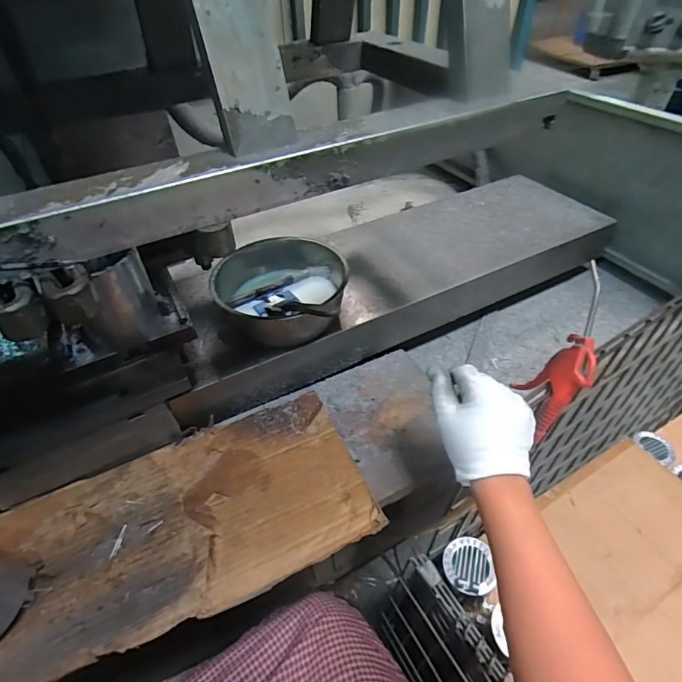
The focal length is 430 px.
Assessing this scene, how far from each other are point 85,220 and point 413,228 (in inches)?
24.16

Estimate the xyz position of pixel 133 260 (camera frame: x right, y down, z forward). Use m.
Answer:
(-0.229, -0.089, 0.469)

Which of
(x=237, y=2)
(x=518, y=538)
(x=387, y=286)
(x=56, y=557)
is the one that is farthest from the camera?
(x=387, y=286)

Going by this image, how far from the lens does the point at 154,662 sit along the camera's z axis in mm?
782

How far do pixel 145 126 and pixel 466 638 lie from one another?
975 mm

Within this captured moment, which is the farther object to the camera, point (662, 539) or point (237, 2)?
point (662, 539)

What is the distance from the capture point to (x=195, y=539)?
465 mm

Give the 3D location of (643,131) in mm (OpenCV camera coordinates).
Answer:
(524, -363, 740)

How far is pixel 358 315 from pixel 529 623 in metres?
0.424

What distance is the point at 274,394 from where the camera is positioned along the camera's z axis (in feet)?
2.068

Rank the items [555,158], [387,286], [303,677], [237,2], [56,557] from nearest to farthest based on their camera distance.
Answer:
1. [237,2]
2. [56,557]
3. [303,677]
4. [387,286]
5. [555,158]

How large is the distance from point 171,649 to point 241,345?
24.66 inches

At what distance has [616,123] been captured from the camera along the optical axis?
0.771 meters

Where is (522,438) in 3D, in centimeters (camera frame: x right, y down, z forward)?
(17.8, 9.6, 41.9)

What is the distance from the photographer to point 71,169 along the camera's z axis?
417 mm

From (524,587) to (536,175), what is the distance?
89.3 cm

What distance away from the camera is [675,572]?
76.4cm

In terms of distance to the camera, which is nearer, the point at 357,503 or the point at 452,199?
the point at 357,503

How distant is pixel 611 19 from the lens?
27.54 inches

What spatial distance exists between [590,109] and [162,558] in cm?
99.5

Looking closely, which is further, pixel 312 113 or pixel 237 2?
pixel 312 113

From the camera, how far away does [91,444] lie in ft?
1.671

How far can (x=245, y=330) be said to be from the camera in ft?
1.913
